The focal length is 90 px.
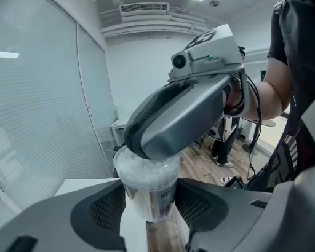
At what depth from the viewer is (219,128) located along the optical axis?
0.388 feet

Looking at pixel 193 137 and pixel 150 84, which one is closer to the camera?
pixel 193 137

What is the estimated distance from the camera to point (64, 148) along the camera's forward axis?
1.681ft

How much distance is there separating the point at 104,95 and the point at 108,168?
1.237 m

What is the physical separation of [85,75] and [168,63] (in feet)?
5.909

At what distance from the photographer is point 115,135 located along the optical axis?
1619mm

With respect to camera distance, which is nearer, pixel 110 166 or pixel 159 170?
pixel 159 170

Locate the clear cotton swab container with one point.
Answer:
(149, 184)

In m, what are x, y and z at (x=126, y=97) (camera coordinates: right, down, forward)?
(-0.674, -0.644, 1.954)

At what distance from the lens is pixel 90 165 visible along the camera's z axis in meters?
0.793

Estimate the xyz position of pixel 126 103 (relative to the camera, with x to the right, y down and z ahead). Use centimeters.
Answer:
(-67.1, -49.8, 199.2)

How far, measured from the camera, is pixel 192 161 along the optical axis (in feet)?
4.975

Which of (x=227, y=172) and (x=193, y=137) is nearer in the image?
(x=193, y=137)

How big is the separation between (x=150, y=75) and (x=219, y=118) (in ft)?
7.338

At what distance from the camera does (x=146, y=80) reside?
6.512 feet

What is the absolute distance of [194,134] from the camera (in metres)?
0.067

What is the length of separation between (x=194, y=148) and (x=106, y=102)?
1956 millimetres

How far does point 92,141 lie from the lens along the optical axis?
3.049 feet
